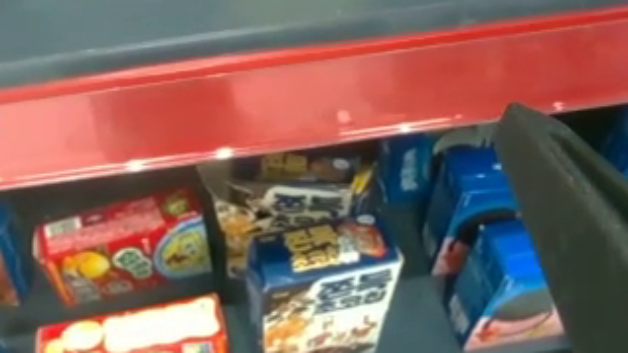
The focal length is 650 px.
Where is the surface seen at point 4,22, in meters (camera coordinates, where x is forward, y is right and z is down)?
(0.246, -0.125, -0.063)

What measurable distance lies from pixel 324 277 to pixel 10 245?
28.2 cm

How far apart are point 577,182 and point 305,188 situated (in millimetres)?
404

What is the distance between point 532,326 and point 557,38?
371 mm

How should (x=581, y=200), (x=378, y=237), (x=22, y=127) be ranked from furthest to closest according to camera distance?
(x=378, y=237) > (x=22, y=127) > (x=581, y=200)

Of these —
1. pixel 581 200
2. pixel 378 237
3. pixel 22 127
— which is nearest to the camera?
pixel 581 200

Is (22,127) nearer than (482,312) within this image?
Yes

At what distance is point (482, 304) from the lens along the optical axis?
0.556 meters

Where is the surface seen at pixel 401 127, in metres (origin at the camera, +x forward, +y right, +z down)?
(0.277, 0.034, -0.021)

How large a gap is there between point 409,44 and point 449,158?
0.336m

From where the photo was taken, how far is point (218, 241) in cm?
59.6

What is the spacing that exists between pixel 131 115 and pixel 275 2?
0.075m

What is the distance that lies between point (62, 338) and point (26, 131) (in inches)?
11.73

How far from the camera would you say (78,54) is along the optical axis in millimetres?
238

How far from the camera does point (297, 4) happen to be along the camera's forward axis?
0.264 m

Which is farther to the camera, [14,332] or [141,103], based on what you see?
[14,332]

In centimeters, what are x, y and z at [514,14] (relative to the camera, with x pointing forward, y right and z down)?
(27.7, 7.8, -6.5)

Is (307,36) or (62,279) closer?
(307,36)

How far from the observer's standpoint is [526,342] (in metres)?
0.616

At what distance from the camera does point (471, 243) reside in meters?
0.601

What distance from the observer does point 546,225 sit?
4.65 inches

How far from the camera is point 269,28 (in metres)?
0.254

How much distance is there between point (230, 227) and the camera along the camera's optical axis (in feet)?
1.819
